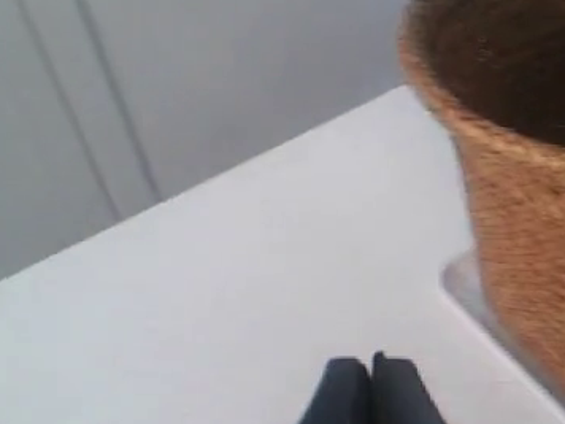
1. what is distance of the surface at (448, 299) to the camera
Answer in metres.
0.580m.
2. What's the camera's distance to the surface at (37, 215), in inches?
45.7in.
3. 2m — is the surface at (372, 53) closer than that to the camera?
Yes.
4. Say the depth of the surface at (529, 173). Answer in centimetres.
32.4cm.
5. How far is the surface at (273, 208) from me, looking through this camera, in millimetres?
735mm.
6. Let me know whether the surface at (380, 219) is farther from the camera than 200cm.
No.
